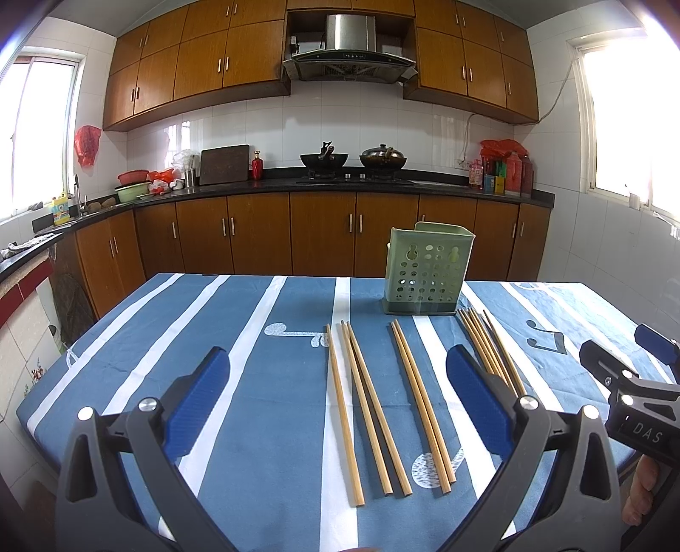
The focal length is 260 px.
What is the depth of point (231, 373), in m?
0.286
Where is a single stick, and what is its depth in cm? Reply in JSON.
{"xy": [343, 416], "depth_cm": 23.7}
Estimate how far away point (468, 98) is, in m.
1.382
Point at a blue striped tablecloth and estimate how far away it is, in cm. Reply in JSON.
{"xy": [254, 424], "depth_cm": 22.2}
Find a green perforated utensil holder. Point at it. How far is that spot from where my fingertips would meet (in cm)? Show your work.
Where the fingertips would meet: at (338, 345), depth: about 13.1 cm
Green perforated utensil holder: at (427, 267), depth: about 39.0 cm
Forward = object depth - fingertip depth = 39.0 - 13.1 = 25.9 cm
Right of the fingertips: about 13.7 cm
Down from the fingertips: about -5.0 cm
Distance = sqrt(forward^2 + right^2 + down^2) = sqrt(25.9^2 + 13.7^2 + (-5.0)^2) = 29.7 cm
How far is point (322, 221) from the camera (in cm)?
149.6
